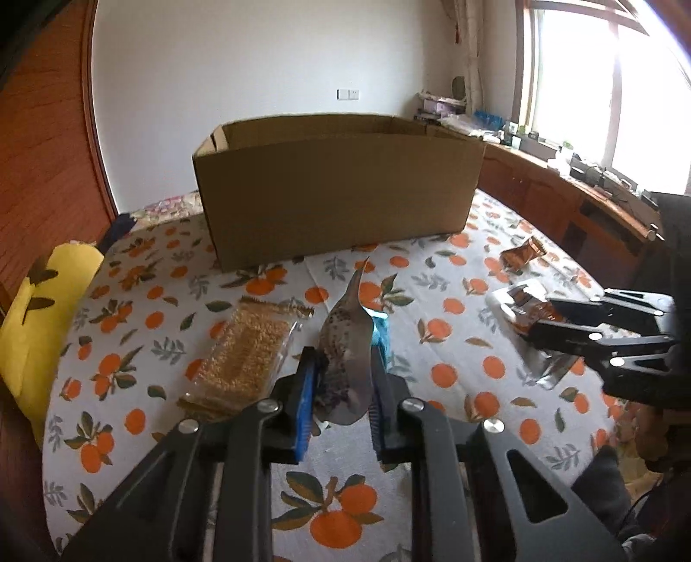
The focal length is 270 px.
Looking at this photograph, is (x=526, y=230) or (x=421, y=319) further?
(x=526, y=230)

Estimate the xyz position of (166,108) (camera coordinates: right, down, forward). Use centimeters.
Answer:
(-122.5, -123.7, 120.9)

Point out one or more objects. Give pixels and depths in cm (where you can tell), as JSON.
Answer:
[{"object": "white-and-blue snack pouch", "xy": [347, 346], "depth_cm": 11.1}, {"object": "yellow pillow", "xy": [39, 311]}, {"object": "open cardboard box", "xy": [336, 185], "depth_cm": 22.6}]

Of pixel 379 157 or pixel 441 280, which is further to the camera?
pixel 441 280

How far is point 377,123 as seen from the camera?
0.403 m

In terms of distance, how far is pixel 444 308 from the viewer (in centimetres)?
22.1

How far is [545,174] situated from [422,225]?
1277mm

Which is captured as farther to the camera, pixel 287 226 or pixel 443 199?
pixel 443 199

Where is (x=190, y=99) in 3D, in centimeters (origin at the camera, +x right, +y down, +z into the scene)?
(-105.2, -128.9, 124.9)

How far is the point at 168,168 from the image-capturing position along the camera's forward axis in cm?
150.2

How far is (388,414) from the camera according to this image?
0.076m

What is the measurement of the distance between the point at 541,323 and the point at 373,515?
0.151 metres

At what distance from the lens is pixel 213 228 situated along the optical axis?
0.695 feet

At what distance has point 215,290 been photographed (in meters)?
0.229

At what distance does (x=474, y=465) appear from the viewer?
0.189 feet

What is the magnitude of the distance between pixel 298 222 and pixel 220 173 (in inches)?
3.42

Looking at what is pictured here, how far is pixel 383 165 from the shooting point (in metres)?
0.225

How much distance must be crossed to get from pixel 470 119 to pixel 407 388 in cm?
212.5
